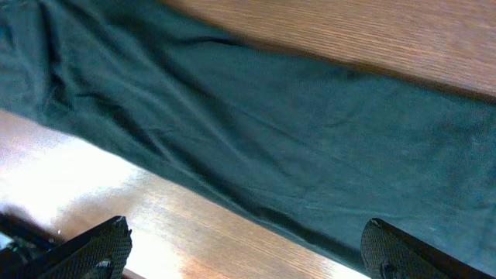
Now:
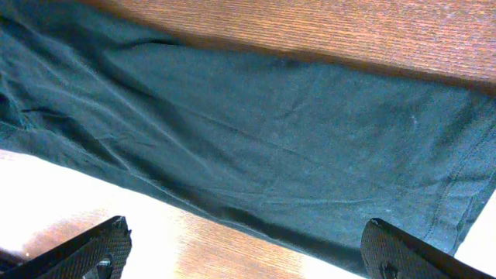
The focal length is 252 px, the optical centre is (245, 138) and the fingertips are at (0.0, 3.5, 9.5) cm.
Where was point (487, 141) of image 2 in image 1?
out of view
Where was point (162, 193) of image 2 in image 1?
[202, 187]
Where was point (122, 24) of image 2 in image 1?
[184, 21]
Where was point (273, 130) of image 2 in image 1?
[323, 137]
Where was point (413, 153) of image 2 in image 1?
[468, 174]
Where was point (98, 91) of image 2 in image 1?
[153, 83]
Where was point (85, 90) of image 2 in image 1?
[140, 81]
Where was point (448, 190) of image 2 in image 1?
out of view
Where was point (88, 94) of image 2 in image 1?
[142, 85]
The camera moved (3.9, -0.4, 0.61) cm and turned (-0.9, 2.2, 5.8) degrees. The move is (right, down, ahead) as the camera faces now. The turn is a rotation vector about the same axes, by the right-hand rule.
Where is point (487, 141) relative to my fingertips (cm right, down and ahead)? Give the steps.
In image 1: out of view, so can't triangulate
Depth by eye ≈ 19.1 cm
Right of the camera ≈ 18.6 cm
Down from the camera ≈ 0.2 cm
Offset = (right, down, depth) − fingertips = (18.6, 0.2, 19.1) − (0.0, 3.5, 9.5) = (18.6, -3.3, 9.6) cm
Between the fingers? no
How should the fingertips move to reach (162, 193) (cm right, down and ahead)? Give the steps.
In image 1: (202, 187)
Lens distortion: small
Corrected for the turn = (202, 187) rotated by (0.9, -2.2, -5.8) degrees = (197, 188)
Parallax in x = 197 − 162 = 35 px
Pixels from centre = 197 − 245 = -48 px
Depth = (focal length × move right − pixels from centre × move ahead) / parallax = (252 × 3.9 − (-48) × 0.61) / 35 = (982.8 − (-29.28)) / 35 = 1012.08 / 35 = 28.9 cm
Right of the camera = (x − centre x) × depth / focal length = (162 − 245) × 28.9 / 252 = -9.5 cm
Down from the camera = (y − centre y) × depth / focal length = (193 − 138) × 28.9 / 252 = 6.3 cm
Offset = (right, down, depth) − fingertips = (-9.5, 6.3, 28.9) − (0.0, 3.5, 9.5) = (-9.5, 2.8, 19.4) cm
Between the fingers? no
